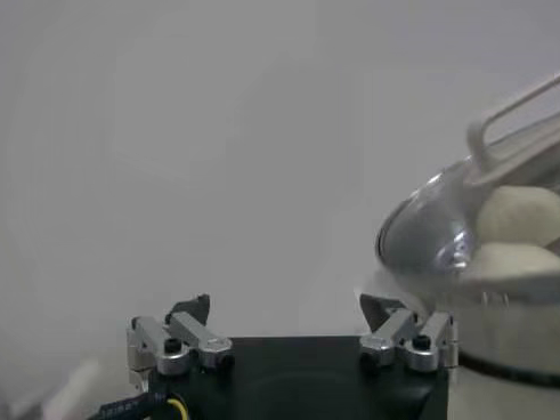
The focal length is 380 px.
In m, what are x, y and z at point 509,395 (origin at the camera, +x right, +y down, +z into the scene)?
(0.147, 0.119, 0.245)

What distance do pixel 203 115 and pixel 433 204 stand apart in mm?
378

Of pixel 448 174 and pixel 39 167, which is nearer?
pixel 448 174

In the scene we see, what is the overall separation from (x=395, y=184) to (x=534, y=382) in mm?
421

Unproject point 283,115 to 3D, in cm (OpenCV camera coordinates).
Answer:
(0.5, -14.9, 60.3)

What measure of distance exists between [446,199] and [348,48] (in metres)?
0.303

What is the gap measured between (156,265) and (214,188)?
171 mm

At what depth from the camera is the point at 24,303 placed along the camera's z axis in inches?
26.09

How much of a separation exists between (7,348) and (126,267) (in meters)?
0.293

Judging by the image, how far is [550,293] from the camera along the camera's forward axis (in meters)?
0.191

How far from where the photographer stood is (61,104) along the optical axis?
606 millimetres

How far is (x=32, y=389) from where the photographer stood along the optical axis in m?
0.690

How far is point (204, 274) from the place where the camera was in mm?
648

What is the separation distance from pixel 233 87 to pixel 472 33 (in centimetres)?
37.1

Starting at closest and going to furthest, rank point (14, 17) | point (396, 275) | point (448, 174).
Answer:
point (396, 275), point (448, 174), point (14, 17)

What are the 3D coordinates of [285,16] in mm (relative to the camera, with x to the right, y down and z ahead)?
(8, -295, 580)

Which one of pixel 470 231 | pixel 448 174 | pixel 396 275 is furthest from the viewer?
pixel 448 174

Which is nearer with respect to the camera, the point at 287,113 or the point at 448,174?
the point at 448,174

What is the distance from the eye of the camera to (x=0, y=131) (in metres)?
0.613

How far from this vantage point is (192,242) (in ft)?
2.097

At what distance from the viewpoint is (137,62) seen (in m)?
0.593

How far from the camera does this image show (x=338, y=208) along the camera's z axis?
626mm

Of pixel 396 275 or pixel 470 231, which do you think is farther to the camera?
pixel 470 231
